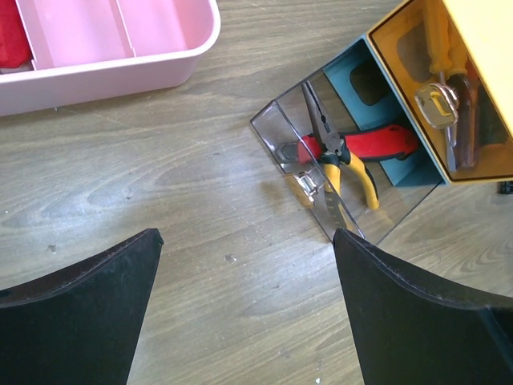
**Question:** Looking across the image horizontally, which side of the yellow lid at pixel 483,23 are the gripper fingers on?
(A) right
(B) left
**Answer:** (B) left

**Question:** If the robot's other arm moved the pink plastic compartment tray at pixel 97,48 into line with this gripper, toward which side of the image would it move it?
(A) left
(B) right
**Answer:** (B) right

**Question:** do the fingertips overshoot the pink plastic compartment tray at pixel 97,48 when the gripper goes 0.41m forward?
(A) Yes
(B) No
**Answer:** (A) Yes

